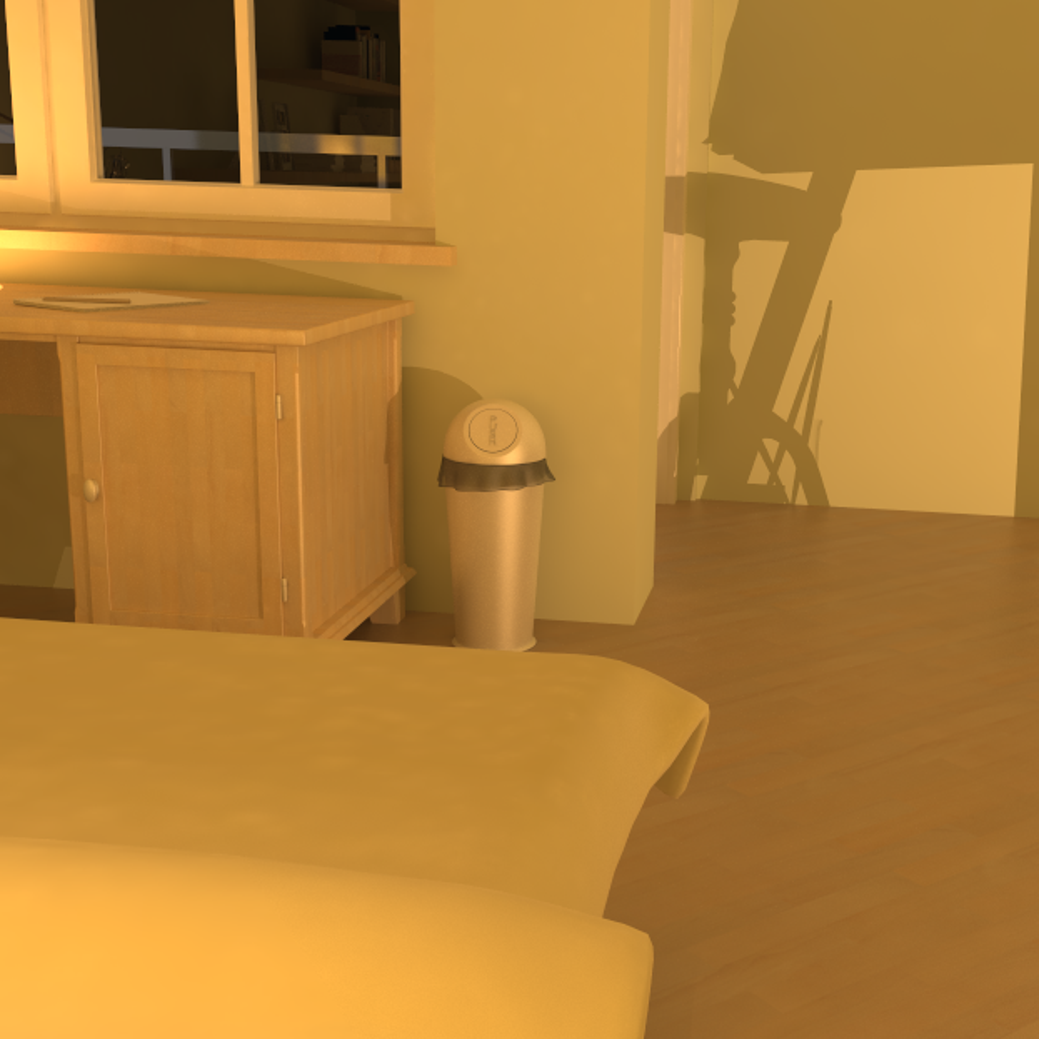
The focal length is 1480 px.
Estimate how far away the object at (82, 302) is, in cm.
287.2
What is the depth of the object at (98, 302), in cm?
293.8
